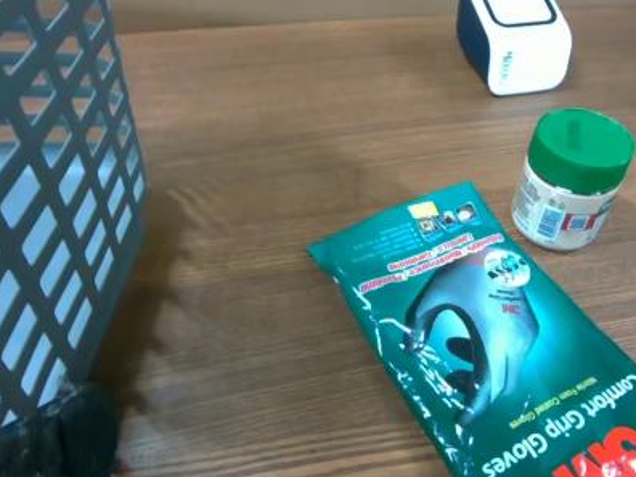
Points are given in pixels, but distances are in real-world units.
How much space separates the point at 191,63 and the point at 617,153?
43.2 cm

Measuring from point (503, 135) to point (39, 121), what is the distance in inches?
14.63

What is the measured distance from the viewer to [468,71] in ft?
1.774

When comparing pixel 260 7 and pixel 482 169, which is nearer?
pixel 482 169

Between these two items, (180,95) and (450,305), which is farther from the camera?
(180,95)

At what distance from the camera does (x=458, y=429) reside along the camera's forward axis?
27.0 cm

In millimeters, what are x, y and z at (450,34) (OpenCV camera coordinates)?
(157, -242, 598)

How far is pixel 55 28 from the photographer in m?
0.236

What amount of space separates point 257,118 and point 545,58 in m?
0.284

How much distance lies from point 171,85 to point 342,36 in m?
0.203

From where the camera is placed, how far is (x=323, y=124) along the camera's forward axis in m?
0.484

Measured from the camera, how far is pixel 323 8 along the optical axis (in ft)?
2.047

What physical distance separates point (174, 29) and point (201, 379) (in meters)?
0.466

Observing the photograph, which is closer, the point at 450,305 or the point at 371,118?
the point at 450,305

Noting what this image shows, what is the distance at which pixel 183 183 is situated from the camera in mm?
436

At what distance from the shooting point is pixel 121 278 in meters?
0.345

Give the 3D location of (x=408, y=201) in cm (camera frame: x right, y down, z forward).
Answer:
(7.3, -2.9, 41.0)

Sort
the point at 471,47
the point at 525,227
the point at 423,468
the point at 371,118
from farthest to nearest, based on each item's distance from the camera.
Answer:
the point at 471,47
the point at 371,118
the point at 525,227
the point at 423,468

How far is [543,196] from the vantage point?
339 millimetres

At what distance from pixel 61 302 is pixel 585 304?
30.9 cm

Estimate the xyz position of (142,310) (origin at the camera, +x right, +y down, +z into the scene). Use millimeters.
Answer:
(-111, 46, 353)

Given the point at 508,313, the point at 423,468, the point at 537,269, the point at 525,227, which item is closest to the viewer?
the point at 423,468

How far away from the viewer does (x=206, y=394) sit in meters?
0.311
